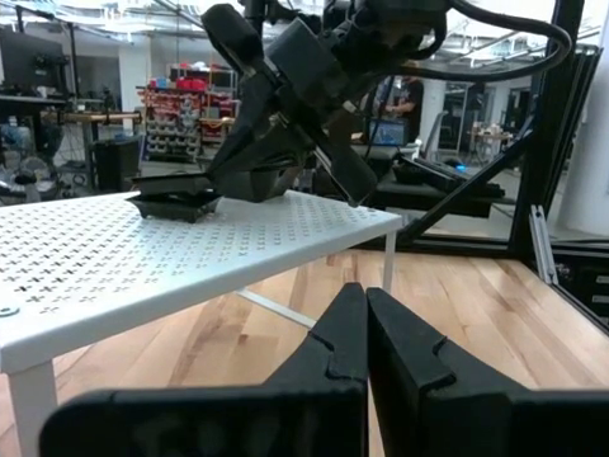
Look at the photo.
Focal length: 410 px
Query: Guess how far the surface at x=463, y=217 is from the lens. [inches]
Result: About 35.1 inches.
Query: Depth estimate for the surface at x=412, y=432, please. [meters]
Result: About 0.064 meters.
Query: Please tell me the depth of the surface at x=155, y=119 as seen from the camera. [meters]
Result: About 3.802 meters.
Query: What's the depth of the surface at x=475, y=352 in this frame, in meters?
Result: About 0.447 meters.
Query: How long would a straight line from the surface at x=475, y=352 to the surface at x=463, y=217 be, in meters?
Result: About 0.501 meters.
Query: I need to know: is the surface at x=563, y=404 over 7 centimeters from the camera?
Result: No.
